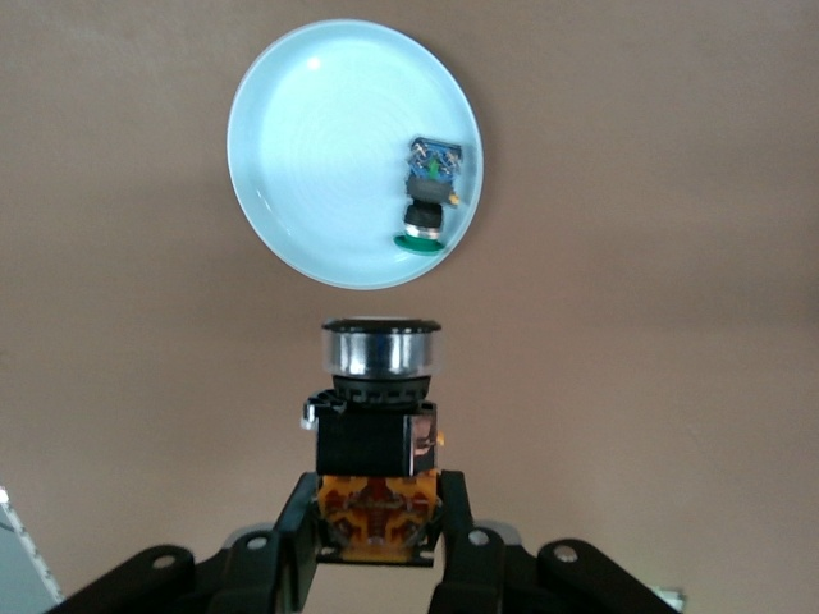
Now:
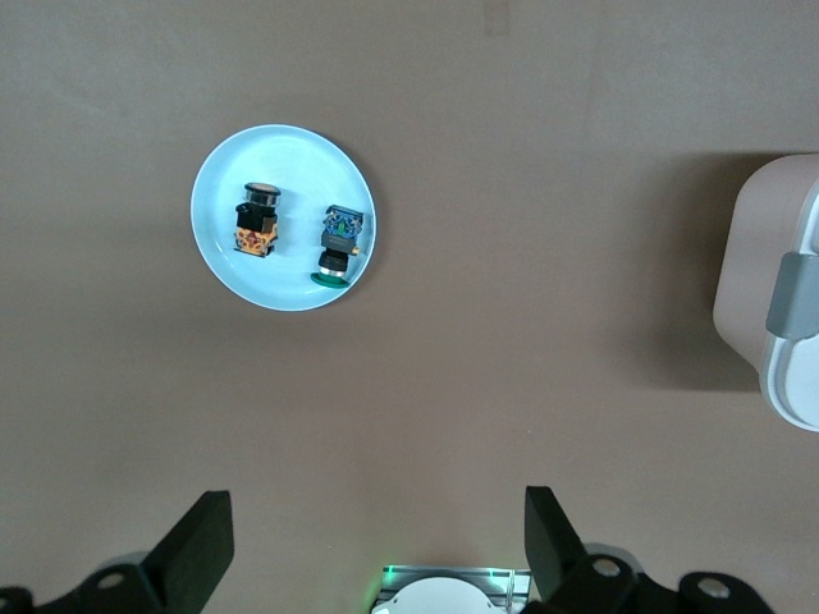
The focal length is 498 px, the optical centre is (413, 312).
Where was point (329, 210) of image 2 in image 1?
[415, 144]
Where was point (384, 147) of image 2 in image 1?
[490, 40]
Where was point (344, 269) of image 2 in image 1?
[440, 227]
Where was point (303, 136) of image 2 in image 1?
[371, 36]
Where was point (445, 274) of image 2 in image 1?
[582, 223]
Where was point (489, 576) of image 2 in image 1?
hidden
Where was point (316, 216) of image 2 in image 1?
[396, 155]
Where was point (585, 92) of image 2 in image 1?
out of view
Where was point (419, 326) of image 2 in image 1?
[543, 298]
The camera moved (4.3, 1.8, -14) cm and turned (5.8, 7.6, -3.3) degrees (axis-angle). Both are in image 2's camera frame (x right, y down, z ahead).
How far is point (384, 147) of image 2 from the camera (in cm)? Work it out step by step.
Match in image 1: (490, 40)
Lens distortion: small
With the camera's turn undone = (490, 40) rotated by (-5.8, -7.6, 3.3) degrees = (434, 108)
Shift in x = 434 - 384 = 50 px
Pixels from centre = 434 - 413 = 21 px
Depth = (focal length · move right - pixels from centre · move ahead) / shift = (498 · 4.3 - 21 · (-14)) / 50 = (2141.4 - (-294)) / 50 = 2435.4 / 50 = 48.7 cm
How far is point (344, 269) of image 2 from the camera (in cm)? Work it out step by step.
Match in image 1: (440, 227)
Lens distortion: small
With the camera's turn undone = (440, 227) rotated by (-5.8, -7.6, 3.3) degrees = (377, 278)
Shift in x = 377 - 344 = 33 px
Pixels from centre = 377 - 413 = -36 px
Depth = (focal length · move right - pixels from centre · move ahead) / shift = (498 · 4.3 - (-36) · (-14)) / 33 = (2141.4 - 504) / 33 = 1637.4 / 33 = 49.6 cm
